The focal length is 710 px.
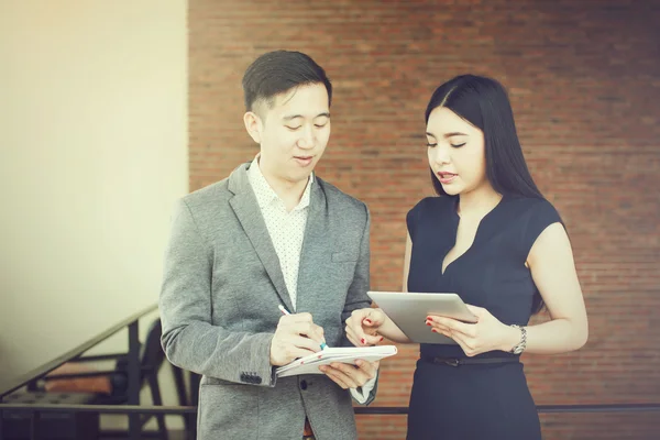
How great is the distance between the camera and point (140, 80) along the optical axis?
18.3 feet

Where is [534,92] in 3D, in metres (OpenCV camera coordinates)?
(1.56, -0.97, 5.45)

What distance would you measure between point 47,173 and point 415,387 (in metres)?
4.57

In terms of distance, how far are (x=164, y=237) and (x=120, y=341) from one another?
2.93 feet

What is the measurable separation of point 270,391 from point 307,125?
637mm

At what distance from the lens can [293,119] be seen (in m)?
1.70

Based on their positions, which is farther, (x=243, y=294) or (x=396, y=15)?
(x=396, y=15)

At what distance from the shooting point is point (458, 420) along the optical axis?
179 cm

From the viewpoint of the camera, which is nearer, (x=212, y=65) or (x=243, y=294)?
(x=243, y=294)

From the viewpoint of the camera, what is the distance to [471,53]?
5422 mm

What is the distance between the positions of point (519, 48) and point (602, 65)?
0.66 metres

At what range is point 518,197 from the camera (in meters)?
1.81

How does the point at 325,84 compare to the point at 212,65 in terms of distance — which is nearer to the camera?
the point at 325,84

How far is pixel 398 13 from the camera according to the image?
5.42 metres

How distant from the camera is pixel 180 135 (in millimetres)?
5520

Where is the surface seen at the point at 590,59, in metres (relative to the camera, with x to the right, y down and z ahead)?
(1.99, -1.23, 5.46)

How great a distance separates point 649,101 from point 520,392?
4.40 meters

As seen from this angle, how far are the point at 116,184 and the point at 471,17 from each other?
3048 millimetres

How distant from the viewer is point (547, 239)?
1.72m

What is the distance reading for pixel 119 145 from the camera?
221 inches

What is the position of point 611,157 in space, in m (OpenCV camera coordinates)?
(2.16, -0.48, 5.48)
